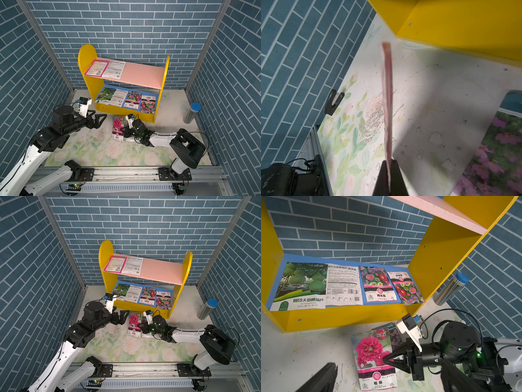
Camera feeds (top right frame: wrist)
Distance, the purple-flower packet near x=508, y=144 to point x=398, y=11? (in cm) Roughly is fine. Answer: 33 centimetres
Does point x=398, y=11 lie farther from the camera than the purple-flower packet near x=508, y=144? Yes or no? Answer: yes
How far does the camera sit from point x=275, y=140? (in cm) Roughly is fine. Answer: 46 centimetres
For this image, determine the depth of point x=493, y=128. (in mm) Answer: 134 millimetres
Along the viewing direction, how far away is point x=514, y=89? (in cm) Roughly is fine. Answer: 14 centimetres
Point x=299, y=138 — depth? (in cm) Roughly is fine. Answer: 53 centimetres
